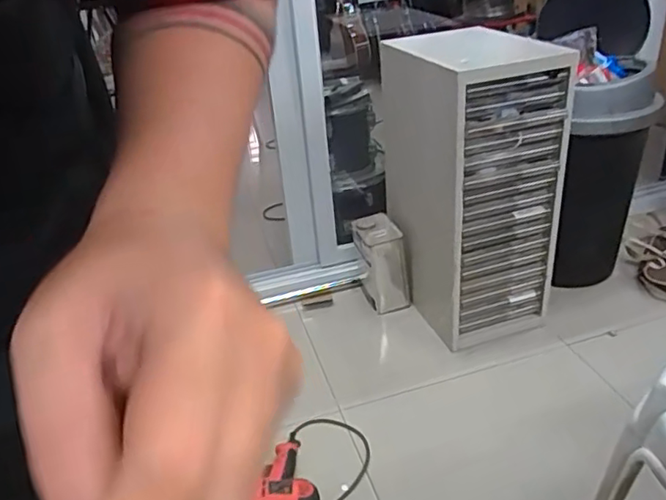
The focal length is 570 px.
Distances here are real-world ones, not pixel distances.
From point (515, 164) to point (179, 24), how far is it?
1.058 metres

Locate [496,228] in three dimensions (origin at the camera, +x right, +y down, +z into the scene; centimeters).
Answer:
(38.1, -5.0, 132.1)

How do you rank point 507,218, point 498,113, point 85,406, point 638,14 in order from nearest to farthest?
point 85,406, point 498,113, point 507,218, point 638,14

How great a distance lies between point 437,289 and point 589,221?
633 mm

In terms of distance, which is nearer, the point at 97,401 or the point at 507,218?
the point at 97,401

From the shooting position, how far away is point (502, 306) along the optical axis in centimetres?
146.9

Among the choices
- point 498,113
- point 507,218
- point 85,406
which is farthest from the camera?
point 507,218

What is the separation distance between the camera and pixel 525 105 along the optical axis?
3.906 ft

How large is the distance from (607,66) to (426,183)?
1.958ft

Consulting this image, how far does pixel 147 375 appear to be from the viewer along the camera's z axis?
151mm

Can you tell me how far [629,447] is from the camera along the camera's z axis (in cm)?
74.8

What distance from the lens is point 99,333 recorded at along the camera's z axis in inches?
6.80

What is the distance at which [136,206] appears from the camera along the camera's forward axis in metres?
0.237

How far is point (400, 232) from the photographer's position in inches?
61.09

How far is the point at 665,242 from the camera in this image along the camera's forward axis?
5.457ft

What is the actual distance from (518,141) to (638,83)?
1.587ft

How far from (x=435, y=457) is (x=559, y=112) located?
0.832m

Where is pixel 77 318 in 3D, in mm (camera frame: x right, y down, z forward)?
(-77, 21, 172)

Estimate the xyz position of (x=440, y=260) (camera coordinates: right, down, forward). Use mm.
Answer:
(264, 26, 1386)

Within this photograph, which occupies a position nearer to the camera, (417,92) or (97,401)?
(97,401)

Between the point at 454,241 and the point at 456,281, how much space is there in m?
0.101

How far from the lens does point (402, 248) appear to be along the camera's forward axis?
5.050ft

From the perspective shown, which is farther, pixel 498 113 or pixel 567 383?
pixel 567 383
